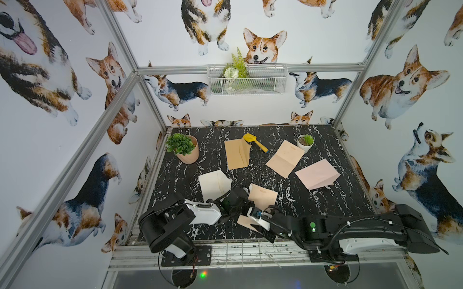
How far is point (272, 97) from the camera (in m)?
1.12
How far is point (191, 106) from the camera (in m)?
1.14
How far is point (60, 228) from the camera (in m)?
0.54
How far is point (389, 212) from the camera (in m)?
0.47
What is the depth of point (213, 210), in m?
0.61
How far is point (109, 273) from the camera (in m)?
0.72
